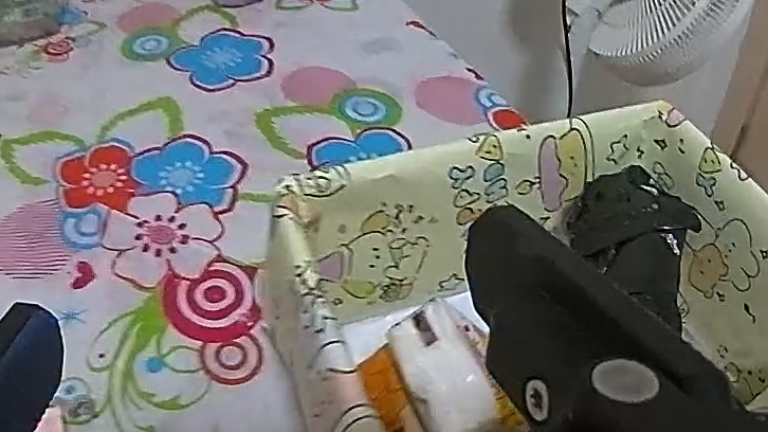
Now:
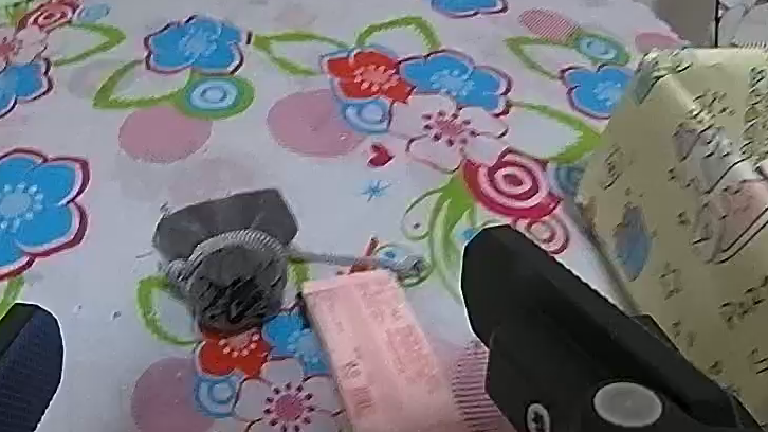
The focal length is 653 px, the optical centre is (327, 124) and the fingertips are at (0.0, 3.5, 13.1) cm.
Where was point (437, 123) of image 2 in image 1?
[150, 230]
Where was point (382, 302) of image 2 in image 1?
out of view
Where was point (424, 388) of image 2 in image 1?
out of view
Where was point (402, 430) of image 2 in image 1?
out of view
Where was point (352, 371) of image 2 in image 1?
out of view
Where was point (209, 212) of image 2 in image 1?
out of view
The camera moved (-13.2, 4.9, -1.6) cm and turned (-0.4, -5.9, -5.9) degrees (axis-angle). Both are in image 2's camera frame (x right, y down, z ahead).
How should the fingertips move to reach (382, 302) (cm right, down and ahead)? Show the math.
Match in image 1: out of view, so can't triangulate
Estimated depth ~ 26.4 cm
Right of the camera ~ 2.3 cm
Down from the camera ~ 7.4 cm
Offset = (right, down, depth) - fingertips = (2.3, 7.4, 26.4) - (0.0, 3.5, 13.1) = (2.3, 3.9, 13.3) cm
Would closing now pinch that exact spot? no
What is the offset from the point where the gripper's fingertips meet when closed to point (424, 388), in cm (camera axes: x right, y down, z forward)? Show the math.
Match in image 1: out of view, so can't triangulate
Estimated depth ~ 22.7 cm
Right of the camera ~ 3.6 cm
Down from the camera ~ 9.8 cm
Offset = (right, down, depth) - fingertips = (3.6, 9.8, 22.7) - (0.0, 3.5, 13.1) = (3.6, 6.3, 9.6) cm
Would closing now pinch that exact spot? no
